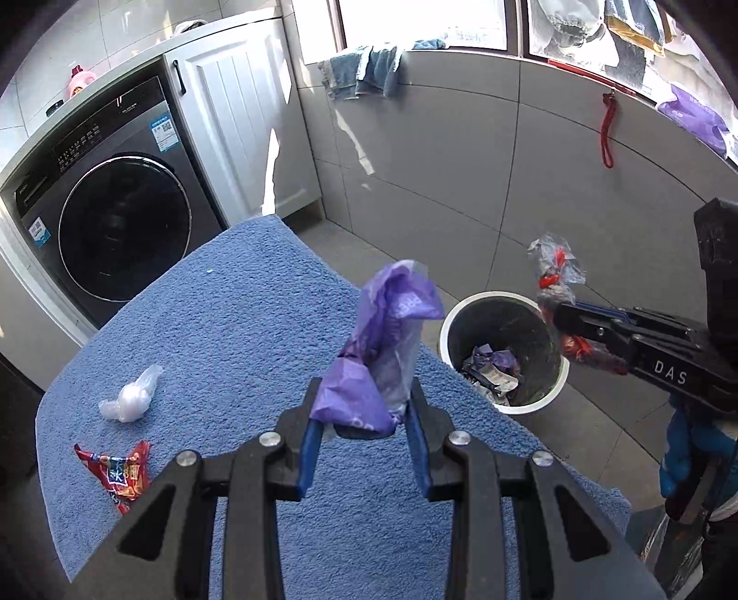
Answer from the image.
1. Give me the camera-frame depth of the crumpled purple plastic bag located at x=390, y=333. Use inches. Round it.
4
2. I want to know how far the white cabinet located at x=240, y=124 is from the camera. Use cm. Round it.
71
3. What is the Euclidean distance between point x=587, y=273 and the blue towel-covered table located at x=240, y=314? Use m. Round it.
0.62
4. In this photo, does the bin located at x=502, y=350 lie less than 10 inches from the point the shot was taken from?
no
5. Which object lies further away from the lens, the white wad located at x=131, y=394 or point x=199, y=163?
point x=199, y=163
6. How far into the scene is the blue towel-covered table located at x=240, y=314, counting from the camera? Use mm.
283
